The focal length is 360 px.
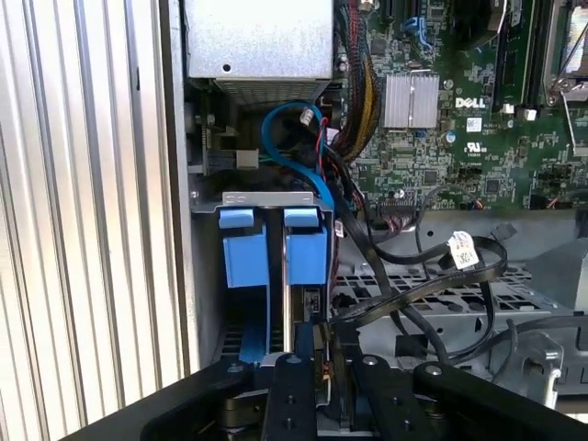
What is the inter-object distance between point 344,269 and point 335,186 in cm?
12.3

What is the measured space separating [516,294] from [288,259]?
0.22 meters

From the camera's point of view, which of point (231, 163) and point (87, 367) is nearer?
point (231, 163)

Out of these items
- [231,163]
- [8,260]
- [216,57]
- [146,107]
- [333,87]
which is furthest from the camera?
[8,260]

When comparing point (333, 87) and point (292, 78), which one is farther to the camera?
point (333, 87)

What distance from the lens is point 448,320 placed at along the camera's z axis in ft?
0.85

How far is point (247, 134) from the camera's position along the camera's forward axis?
9.72 inches

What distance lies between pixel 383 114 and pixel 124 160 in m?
0.23

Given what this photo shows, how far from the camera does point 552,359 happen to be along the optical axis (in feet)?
0.66

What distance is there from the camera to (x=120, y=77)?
0.30 meters

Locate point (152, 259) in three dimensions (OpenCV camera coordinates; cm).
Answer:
(-13.2, 3.2, 33.8)

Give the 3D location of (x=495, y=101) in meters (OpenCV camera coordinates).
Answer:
(0.169, -0.104, 0.302)

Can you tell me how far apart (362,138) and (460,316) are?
145 mm

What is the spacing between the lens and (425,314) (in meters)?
0.26

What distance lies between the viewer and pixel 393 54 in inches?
11.53

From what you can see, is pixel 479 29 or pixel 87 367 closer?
pixel 479 29

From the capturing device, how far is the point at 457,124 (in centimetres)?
30.8

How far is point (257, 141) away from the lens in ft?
0.81

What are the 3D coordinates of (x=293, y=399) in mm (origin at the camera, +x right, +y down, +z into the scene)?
(0, 43, 88)

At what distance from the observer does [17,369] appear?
1.155 ft

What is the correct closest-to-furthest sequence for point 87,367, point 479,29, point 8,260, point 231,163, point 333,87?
point 231,163 < point 479,29 < point 333,87 < point 8,260 < point 87,367

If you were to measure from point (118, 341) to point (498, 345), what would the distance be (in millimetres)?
332
